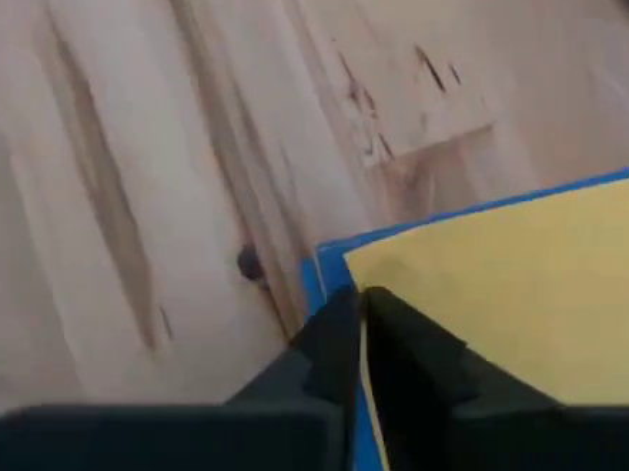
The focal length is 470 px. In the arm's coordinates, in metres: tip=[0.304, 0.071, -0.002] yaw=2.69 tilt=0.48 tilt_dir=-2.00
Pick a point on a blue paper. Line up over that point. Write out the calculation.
Blue paper: pixel (330, 270)
Spot straight below the gripper: (366, 308)
Offset right in the image ~ -0.009 m
Offset up in the image ~ 0.010 m
Image right, in the arm's axes = (cos(yaw), sin(yaw)) = (cos(2.69), sin(2.69)) = (-0.900, 0.436)
Image up, in the arm's axes = (-sin(yaw), cos(yaw)) = (-0.436, -0.900)
Move = offset right * image right + offset up * image up = -0.009 * (-0.900, 0.436) + 0.010 * (-0.436, -0.900) = (0.004, -0.013) m
Target = tip + move = (0.304, 0.071) + (0.004, -0.013) = (0.308, 0.058) m
Distance to move = sqrt(0.004**2 + (-0.013)**2) = 0.014 m
Lined up to begin with (within 0.02 m)? 0.014 < 0.02, so yes
